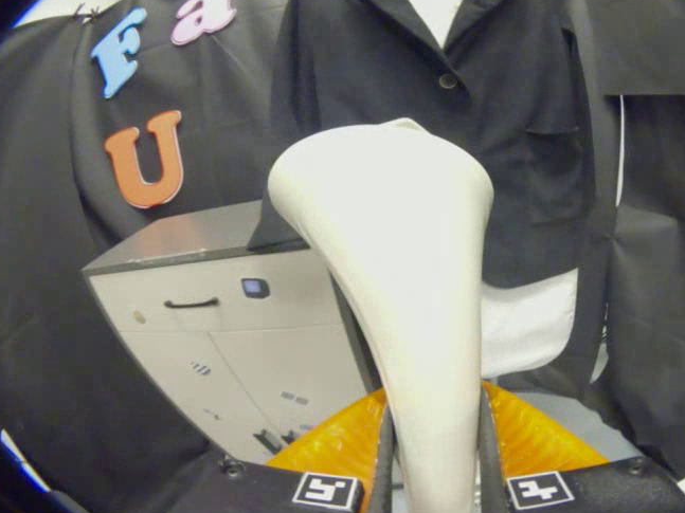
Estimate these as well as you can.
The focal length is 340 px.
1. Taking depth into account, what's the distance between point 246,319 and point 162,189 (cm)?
55.2 cm.
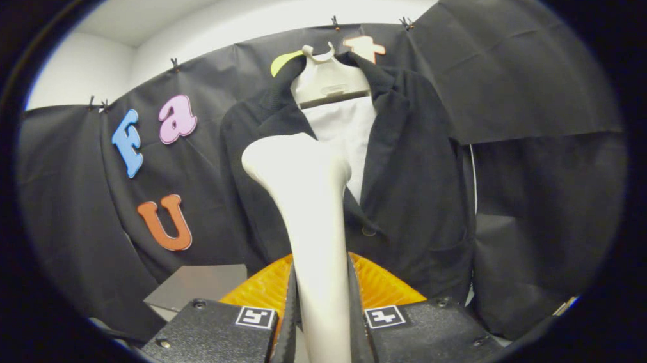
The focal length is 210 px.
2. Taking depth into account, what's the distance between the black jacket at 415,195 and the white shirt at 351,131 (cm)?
15.4 cm.
